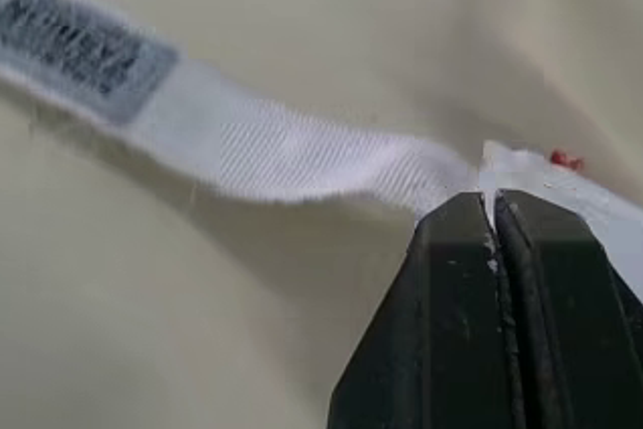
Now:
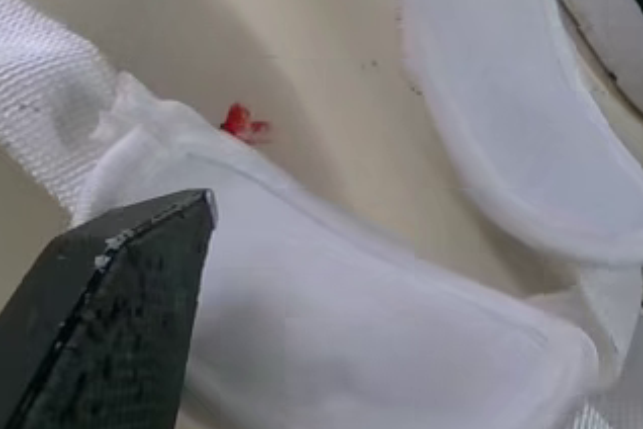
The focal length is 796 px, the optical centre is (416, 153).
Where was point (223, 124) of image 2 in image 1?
[555, 163]
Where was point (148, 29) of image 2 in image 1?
[480, 101]
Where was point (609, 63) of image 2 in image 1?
out of view
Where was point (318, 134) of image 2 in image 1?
[623, 159]
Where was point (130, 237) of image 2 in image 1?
on the gripper
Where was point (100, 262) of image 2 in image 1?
on the gripper
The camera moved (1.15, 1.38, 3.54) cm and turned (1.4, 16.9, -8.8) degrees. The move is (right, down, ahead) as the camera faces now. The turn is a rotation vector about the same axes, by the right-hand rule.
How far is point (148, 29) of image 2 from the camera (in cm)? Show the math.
Match in image 1: (480, 101)
Lens distortion: small
With the camera's turn undone = (480, 101) rotated by (-1.4, -16.9, 8.8) degrees = (249, 112)
Parallax in x = 249 - 148 = 101 px
Pixels from centre = 249 - 416 = -167 px
Depth = (focal length * move right - pixels from centre * move ahead) / parallax = (796 * 1.15 - (-167) * 3.54) / 101 = (915.4 - (-591.18)) / 101 = 1506.58 / 101 = 14.9 cm
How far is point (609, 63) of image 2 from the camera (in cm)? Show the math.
Match in image 1: out of view, so can't triangulate
Depth by eye: about 29.4 cm
